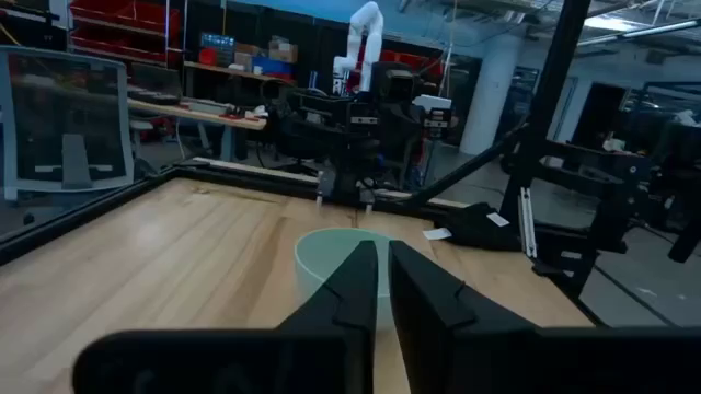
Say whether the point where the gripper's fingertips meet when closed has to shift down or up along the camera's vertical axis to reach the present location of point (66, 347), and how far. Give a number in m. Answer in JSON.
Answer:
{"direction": "down", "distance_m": 0.106}

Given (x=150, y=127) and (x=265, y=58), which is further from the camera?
(x=265, y=58)

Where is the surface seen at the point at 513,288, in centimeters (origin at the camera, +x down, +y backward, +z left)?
(13.7, -54.9, -24.9)

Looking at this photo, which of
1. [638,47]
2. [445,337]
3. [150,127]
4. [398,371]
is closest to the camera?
[445,337]

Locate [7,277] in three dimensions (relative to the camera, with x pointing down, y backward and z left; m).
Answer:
(0.080, -0.367, 0.361)

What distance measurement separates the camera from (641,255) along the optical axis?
3412mm

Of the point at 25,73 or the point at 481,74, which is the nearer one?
the point at 25,73

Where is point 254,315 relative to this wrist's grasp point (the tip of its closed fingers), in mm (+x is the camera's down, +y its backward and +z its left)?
(106, -273, 117)

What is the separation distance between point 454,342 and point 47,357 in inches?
14.38

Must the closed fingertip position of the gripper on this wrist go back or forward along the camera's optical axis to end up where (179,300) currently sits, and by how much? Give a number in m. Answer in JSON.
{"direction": "forward", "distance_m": 0.272}

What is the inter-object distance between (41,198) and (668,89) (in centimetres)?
634.6

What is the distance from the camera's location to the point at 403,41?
418.4 centimetres

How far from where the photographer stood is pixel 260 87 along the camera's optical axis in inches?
139.42

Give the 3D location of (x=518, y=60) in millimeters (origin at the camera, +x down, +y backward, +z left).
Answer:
(-1930, -4855, -2281)

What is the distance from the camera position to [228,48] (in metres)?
3.596

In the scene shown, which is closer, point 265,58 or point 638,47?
point 265,58

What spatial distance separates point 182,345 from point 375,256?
6.2 cm

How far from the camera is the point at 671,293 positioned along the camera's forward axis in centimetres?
267.4

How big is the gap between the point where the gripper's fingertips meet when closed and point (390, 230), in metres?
0.583

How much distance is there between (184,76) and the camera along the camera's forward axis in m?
3.526

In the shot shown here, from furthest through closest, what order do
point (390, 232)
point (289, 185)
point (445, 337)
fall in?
1. point (289, 185)
2. point (390, 232)
3. point (445, 337)

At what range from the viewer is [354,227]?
26.50 inches

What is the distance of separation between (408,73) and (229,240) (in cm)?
40.0

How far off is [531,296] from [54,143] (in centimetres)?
199.5

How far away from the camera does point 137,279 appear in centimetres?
40.3

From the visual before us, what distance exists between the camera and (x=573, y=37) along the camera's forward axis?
2.267 ft

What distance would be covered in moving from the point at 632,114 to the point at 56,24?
235.86 inches
